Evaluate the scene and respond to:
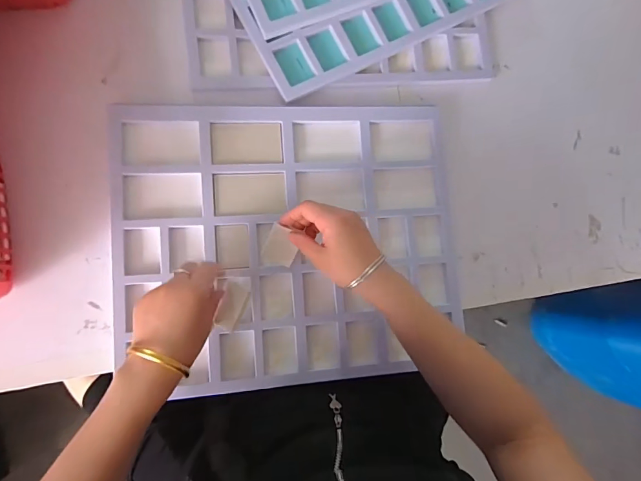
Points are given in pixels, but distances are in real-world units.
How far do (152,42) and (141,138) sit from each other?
0.442ft

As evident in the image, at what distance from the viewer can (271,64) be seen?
504 mm

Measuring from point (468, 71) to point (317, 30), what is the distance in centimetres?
22.9

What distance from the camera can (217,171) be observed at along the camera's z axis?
485mm

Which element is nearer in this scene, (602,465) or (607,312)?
(607,312)

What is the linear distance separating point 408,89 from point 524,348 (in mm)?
1086

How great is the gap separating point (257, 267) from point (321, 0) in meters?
0.363

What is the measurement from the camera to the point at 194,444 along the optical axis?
1.514ft

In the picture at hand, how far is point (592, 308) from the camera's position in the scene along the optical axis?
1.020 m

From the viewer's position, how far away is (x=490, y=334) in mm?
1311

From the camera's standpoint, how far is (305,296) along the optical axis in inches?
19.16

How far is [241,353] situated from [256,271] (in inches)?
3.92

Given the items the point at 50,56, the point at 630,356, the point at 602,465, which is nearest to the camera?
the point at 50,56

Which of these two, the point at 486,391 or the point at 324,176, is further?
the point at 324,176

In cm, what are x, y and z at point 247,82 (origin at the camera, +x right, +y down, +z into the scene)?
(-9.7, -21.0, 51.4)

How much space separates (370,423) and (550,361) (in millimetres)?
1064

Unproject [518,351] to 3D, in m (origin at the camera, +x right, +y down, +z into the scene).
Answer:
(0.661, 0.370, 1.292)

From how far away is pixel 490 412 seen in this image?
0.354 m

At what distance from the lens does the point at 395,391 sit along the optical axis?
1.627ft

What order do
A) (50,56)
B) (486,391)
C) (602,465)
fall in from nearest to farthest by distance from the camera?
1. (486,391)
2. (50,56)
3. (602,465)

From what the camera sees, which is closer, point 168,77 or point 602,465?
point 168,77

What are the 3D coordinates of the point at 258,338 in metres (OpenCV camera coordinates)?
(-0.076, 0.119, 0.469)

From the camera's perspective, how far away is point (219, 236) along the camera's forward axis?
0.479 m
